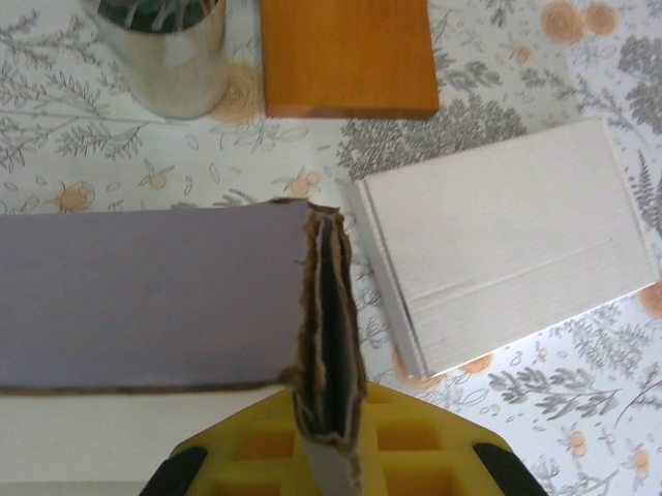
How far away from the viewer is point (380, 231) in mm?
247

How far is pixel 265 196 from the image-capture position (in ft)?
0.87

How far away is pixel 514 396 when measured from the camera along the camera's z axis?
0.29 meters

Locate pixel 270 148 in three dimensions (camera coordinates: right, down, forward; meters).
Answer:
(-0.042, -0.066, 0.270)

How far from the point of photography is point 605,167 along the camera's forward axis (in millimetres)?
289

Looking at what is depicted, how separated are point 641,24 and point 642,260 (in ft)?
0.74

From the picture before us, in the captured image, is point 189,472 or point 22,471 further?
point 22,471

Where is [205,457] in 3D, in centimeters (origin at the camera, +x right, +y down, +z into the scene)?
(-2.0, 3.2, 6.1)

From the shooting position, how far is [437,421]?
7.0 cm

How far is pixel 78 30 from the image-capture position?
0.25 m

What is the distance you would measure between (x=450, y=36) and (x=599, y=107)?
0.14 meters

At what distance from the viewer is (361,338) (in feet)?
0.88

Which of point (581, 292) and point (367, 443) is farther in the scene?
point (581, 292)

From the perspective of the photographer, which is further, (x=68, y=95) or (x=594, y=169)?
(x=594, y=169)

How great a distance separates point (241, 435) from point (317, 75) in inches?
9.63

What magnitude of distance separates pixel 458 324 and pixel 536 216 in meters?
0.09

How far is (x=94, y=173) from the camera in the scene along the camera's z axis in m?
0.24

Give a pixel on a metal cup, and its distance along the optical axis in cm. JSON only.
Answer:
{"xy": [166, 52], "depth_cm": 18.9}
